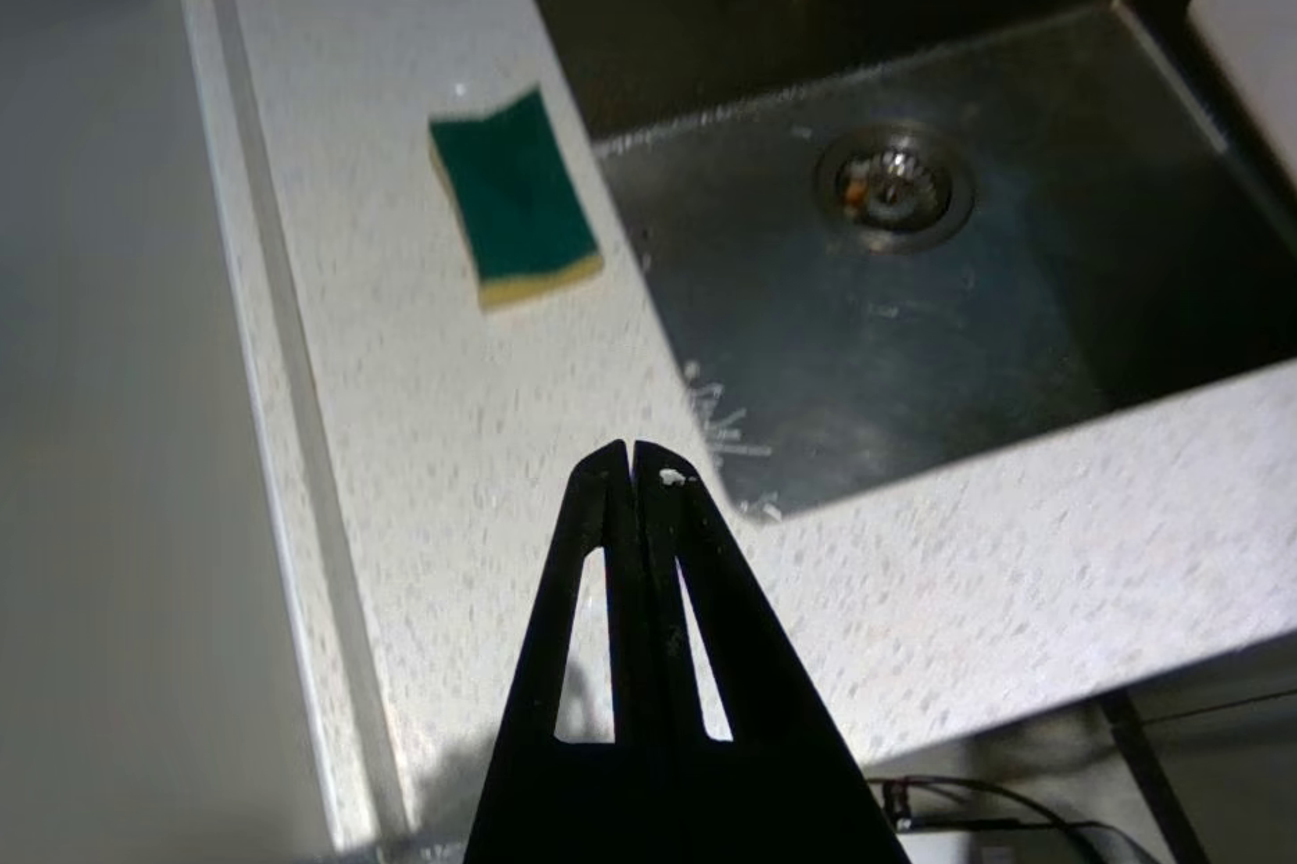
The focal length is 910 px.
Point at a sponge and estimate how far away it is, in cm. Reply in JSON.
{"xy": [514, 199], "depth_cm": 41.4}
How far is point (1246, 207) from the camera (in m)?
0.651
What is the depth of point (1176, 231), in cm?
65.2
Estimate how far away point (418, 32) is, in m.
0.487
